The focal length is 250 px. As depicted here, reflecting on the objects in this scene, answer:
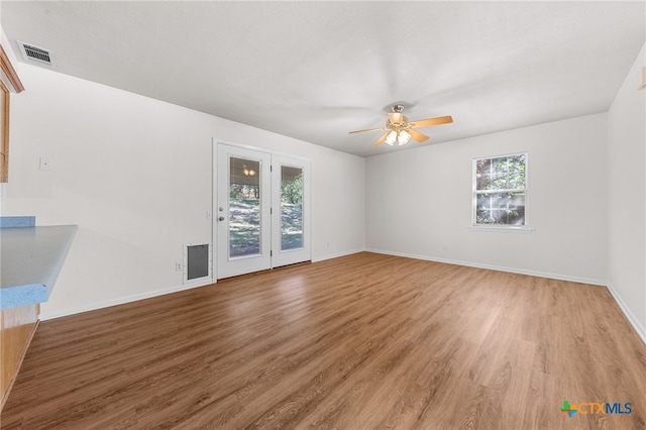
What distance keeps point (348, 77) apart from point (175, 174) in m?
2.53

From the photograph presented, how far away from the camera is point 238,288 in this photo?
357cm

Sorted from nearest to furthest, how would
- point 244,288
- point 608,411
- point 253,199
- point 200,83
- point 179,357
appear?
1. point 608,411
2. point 179,357
3. point 200,83
4. point 244,288
5. point 253,199

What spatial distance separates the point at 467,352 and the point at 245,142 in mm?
3946

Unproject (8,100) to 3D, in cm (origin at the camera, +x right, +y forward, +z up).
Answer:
(-275, 222, 100)

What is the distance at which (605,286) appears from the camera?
3.61 metres

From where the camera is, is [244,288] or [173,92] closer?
[173,92]

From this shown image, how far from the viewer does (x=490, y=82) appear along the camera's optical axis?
2.74 m

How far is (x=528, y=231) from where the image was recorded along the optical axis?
425cm

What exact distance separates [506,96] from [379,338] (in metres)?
3.19

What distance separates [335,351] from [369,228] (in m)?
4.77

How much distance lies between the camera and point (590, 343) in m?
2.11

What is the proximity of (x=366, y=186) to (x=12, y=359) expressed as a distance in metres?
6.12

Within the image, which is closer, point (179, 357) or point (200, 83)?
point (179, 357)

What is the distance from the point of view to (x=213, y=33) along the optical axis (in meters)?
2.03

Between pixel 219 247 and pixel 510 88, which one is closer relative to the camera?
pixel 510 88

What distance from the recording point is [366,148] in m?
5.70

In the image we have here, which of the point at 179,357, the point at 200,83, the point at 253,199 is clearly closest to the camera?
the point at 179,357

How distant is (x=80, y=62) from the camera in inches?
94.9

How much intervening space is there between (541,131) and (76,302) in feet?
21.9

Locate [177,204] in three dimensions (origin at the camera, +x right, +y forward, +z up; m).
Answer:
(-1.96, 3.42, 0.14)

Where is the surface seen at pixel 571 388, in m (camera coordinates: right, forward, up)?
(1.56, 1.60, -1.09)

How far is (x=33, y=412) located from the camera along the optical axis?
1.40 metres
